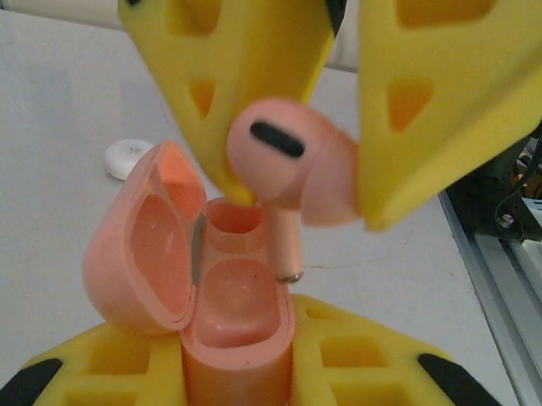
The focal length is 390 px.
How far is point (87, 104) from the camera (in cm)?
44.7
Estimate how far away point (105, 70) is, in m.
0.527
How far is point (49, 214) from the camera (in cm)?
30.3
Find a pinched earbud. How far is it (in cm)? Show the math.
Pixel: (287, 160)
Edges: (258, 198), (356, 160)
Span in pixels = sqrt((356 - 258)^2 + (198 - 160)^2) = 105 px
Real span: about 1.4 cm
Distance from the camera = focal length * real span / span in pixels = 390 * 1.4 / 105 = 5.2 cm
